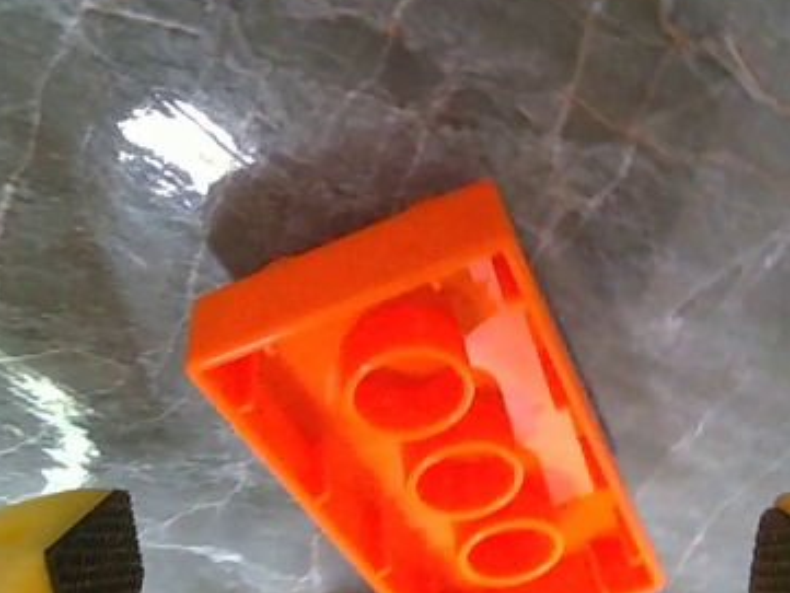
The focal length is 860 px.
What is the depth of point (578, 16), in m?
0.08
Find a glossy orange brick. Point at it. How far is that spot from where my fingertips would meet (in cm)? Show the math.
Where the fingertips would meet: pixel (444, 532), depth ≈ 9.4 cm
Glossy orange brick: pixel (392, 366), depth ≈ 9.0 cm
Forward = object depth − fingertip depth = 9.0 − 9.4 = -0.4 cm
Right of the fingertips ≈ -0.5 cm
Down from the fingertips ≈ -1.9 cm
Straight-line distance = √(forward² + right² + down²) = √((-0.4)² + (-0.5)² + (-1.9)²) = 2.0 cm
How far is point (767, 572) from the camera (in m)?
0.09
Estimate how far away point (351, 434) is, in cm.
9.5
